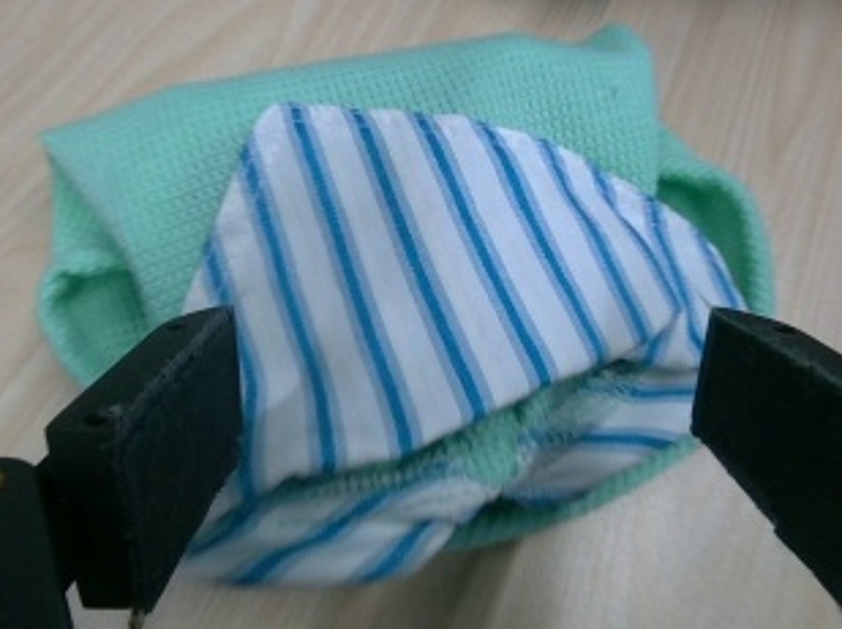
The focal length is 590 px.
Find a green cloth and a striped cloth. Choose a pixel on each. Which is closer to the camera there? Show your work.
Green cloth: at (143, 159), depth ≈ 13.8 cm
Striped cloth: at (448, 270), depth ≈ 11.4 cm
Depths: 11.4 < 13.8
Closer: striped cloth
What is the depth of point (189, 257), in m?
0.123
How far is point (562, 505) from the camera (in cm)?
13.4
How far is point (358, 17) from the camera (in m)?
0.198
